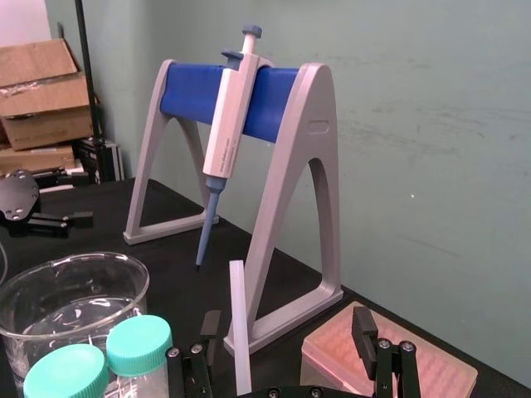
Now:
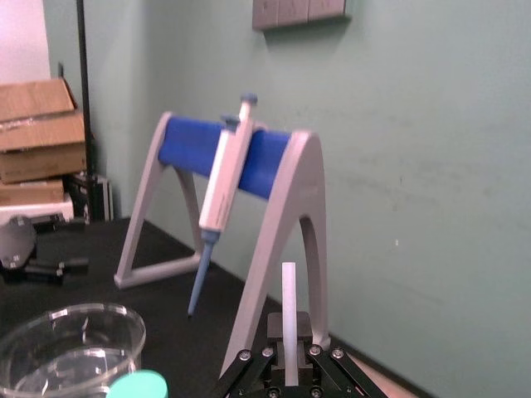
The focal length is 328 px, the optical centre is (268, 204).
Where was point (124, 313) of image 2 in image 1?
[125, 259]
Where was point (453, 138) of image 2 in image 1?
[478, 80]
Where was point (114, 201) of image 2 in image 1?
[124, 165]
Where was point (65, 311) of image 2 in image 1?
[67, 259]
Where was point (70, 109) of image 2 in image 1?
[73, 71]
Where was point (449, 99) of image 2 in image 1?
[475, 35]
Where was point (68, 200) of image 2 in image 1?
[79, 166]
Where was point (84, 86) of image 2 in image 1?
[83, 44]
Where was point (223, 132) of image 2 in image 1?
[225, 70]
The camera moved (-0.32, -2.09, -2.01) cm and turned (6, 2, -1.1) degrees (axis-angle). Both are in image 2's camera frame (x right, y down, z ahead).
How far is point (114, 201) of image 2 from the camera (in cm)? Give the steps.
In image 1: (124, 165)
Lens distortion: small
Without the rotation = (124, 165) rotated by (-6, -2, 1.1) degrees = (112, 196)
Shift in y = 196 - 201 = -5 px, too small to triangulate
Depth by eye ≈ 169.6 cm
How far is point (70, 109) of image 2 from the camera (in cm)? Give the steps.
In image 1: (73, 71)
Lens distortion: small
Without the rotation = (73, 71) rotated by (-6, -2, 1.1) degrees = (67, 103)
Shift in y = 103 - 109 = -6 px, too small to triangulate
Depth by eye ≈ 159.7 cm
